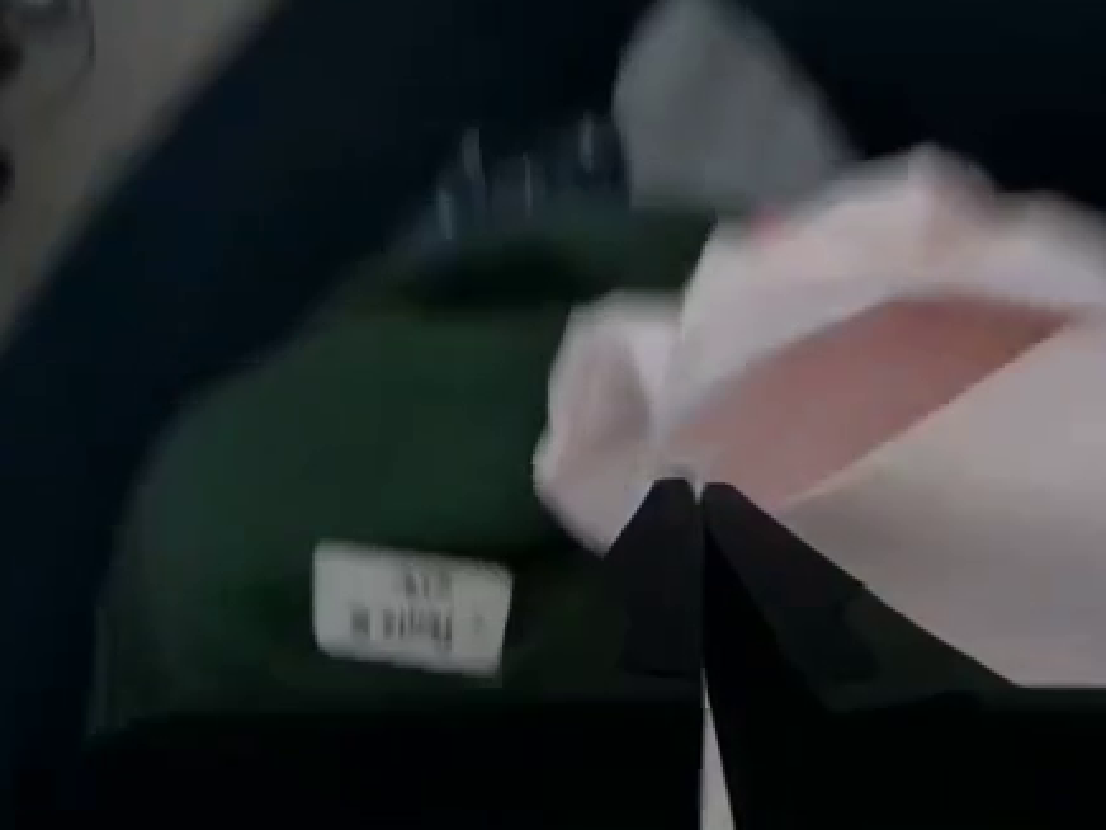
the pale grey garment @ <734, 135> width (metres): 0.075
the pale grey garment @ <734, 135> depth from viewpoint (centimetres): 31.1
